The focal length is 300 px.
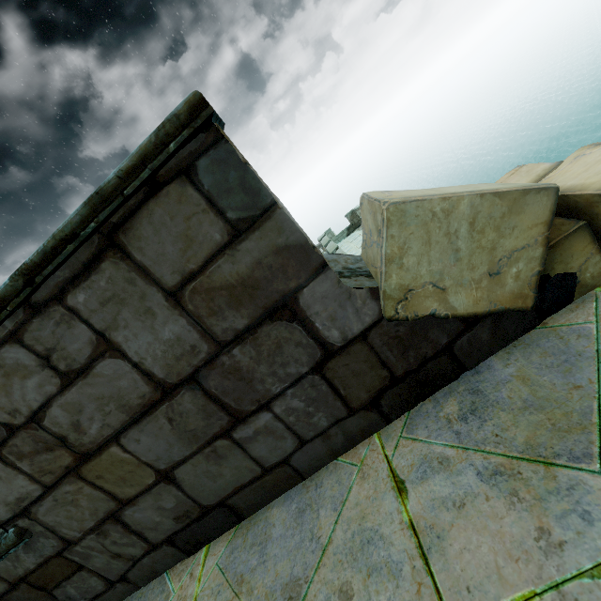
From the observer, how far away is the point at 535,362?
4.15 ft

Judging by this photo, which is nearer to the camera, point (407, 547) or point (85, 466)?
point (407, 547)

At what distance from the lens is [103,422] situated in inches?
56.8

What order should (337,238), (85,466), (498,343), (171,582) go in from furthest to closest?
(337,238) > (171,582) > (85,466) > (498,343)

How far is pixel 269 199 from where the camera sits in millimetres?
1185

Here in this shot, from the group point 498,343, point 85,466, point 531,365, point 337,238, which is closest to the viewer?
point 531,365

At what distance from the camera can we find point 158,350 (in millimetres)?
1338

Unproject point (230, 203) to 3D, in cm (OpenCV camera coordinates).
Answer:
(-27, -37, 116)

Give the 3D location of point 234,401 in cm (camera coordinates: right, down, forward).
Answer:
(-32, 48, 143)

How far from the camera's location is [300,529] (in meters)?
1.40

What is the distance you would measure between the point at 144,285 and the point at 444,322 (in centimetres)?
132

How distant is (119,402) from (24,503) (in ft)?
2.85

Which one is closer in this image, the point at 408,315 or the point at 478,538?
the point at 478,538

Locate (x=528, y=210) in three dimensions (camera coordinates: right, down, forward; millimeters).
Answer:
(881, -347, 1163)

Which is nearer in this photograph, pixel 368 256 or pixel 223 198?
pixel 223 198

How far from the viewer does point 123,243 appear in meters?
1.19

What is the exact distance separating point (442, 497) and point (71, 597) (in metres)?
2.31

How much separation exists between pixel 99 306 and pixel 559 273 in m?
2.00

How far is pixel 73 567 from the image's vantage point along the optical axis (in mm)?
1745

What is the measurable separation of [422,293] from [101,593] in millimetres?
2556

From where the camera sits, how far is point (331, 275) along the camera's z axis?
4.25 ft

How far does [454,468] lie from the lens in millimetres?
1159

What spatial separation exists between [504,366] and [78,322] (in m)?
1.87
